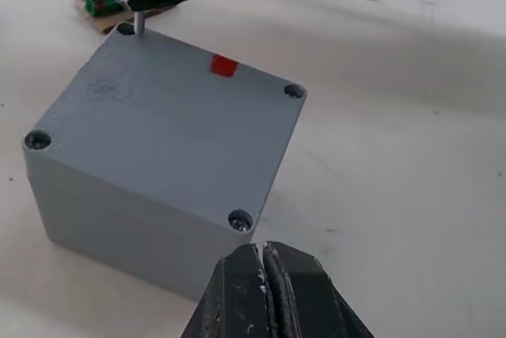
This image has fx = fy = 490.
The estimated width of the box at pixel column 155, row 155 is 7 cm.
